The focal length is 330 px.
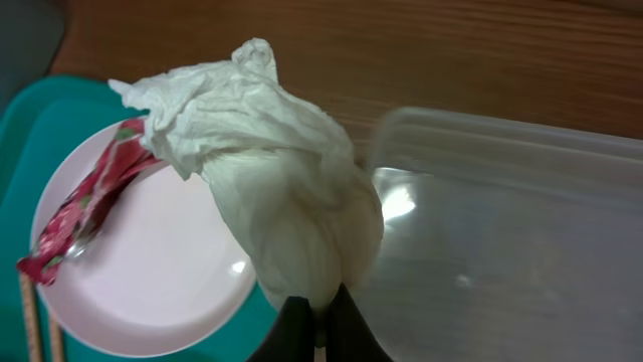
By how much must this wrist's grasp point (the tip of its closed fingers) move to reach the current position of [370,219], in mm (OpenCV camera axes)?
(17, -22, 12)

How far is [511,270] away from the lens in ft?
0.83

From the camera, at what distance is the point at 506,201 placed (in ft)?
0.86

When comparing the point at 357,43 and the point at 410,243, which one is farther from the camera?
the point at 357,43

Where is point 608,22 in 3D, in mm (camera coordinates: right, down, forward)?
(257, -139, 287)

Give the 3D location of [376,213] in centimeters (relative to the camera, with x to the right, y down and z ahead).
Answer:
(1.9, 1.1, 10.9)

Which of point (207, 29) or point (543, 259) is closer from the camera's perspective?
point (543, 259)

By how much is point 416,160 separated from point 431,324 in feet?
0.42

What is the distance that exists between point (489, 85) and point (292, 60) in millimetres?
175

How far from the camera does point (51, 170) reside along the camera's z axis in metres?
0.28

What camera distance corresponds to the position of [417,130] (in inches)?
7.06

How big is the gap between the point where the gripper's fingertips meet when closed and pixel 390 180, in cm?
18.6

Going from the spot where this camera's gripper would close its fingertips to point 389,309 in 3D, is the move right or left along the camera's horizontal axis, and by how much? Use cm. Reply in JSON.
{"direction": "right", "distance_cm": 5.5}

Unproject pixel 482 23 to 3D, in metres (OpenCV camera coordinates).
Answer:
(0.148, -0.141, 0.292)

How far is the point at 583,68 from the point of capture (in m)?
0.28

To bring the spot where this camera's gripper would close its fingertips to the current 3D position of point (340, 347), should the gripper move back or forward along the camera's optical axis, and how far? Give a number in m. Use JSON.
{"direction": "back", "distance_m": 0.035}

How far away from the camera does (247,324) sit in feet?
0.85

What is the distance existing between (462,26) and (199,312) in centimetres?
33.1

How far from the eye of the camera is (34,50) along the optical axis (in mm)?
289

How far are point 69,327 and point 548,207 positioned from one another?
0.38 metres

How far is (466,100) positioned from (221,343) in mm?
287

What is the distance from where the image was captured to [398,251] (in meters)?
0.26

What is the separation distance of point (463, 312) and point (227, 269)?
18.8 centimetres

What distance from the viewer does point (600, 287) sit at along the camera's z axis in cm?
24.9

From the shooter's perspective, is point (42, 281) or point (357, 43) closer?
point (42, 281)
